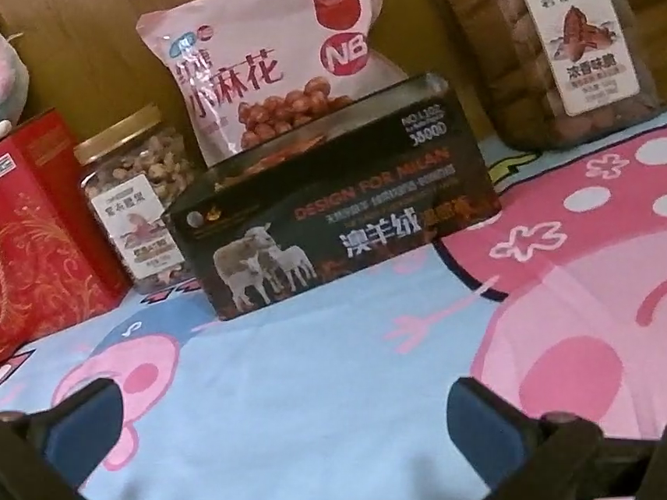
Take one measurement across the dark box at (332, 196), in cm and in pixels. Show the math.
True span ≈ 19.3 cm
Opposite edges: (186, 257), (474, 138)
Span in pixels = √((474 - 186)² + (257 - 138)²) = 312 px
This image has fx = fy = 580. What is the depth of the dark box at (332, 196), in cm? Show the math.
Distance = focal length · true span / span in pixels = 580 · 19.3 / 312 = 35.9 cm
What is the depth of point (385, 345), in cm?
27.5
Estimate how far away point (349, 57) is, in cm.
44.9
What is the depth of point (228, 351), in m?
0.347
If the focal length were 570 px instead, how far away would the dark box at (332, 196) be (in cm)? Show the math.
Distance = focal length · true span / span in pixels = 570 · 19.3 / 312 = 35.3 cm
